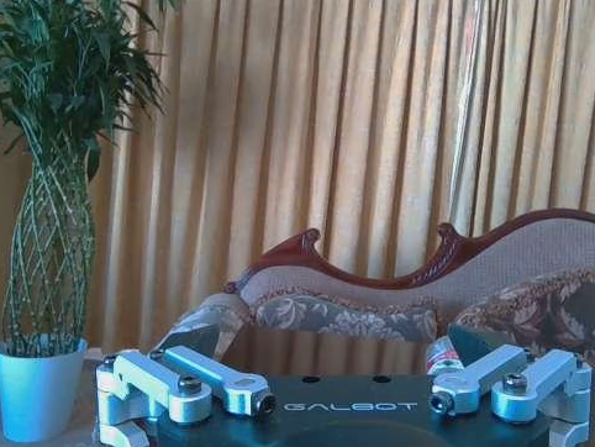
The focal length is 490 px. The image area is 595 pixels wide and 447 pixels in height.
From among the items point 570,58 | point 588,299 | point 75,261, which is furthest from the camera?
point 570,58

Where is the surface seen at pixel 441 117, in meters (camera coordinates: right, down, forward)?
(0.747, -0.548, 2.498)

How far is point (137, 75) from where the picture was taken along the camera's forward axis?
2038 mm

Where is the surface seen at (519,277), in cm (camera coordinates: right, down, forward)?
(89.1, 21.6, 192.5)

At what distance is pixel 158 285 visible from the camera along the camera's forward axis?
2.612 meters

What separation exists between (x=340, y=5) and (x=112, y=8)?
1.134 m

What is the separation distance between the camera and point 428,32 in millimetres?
2479

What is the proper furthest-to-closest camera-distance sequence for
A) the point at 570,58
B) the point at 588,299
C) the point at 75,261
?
the point at 570,58 > the point at 75,261 > the point at 588,299

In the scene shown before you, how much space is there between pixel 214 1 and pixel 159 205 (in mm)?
1098

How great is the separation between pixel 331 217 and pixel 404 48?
95.5cm

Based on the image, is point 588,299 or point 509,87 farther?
point 509,87

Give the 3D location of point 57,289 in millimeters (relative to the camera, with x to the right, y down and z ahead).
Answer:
(-953, 262, 1946)

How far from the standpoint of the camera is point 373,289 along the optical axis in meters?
2.011

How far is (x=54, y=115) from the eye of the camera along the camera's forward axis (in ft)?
6.047

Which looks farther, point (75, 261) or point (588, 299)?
point (75, 261)

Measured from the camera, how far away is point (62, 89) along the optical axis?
1.804 metres

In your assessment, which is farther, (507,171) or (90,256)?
(507,171)

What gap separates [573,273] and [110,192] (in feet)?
7.249

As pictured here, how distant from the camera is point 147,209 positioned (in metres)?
2.596

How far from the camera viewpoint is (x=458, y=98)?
2.491 meters

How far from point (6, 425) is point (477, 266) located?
1968 millimetres

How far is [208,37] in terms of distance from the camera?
99.64 inches

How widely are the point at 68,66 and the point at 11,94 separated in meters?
0.228
